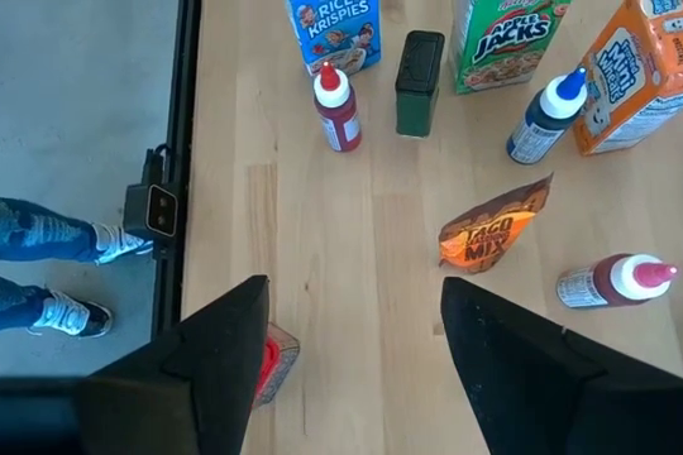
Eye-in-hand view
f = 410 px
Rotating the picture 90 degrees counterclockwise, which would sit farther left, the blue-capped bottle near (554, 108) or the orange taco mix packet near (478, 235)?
The blue-capped bottle.

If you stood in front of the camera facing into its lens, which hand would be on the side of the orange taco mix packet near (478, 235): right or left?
Left.

